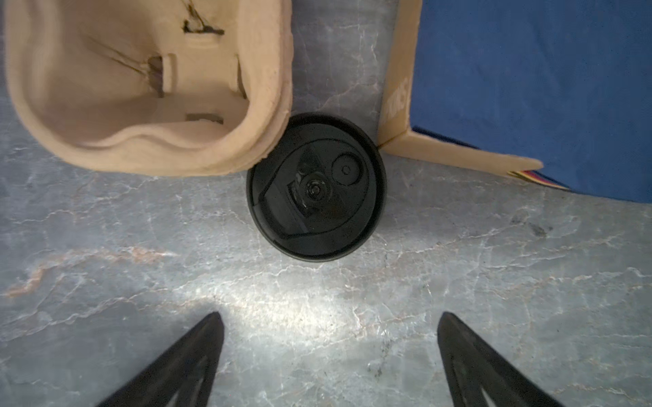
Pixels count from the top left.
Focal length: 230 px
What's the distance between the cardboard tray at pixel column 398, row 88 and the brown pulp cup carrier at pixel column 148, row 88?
0.130 m
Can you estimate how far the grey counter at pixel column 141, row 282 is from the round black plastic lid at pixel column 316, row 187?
0.138 m
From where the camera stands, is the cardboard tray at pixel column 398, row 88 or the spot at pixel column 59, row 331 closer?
the cardboard tray at pixel column 398, row 88
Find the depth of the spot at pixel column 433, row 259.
0.156 m
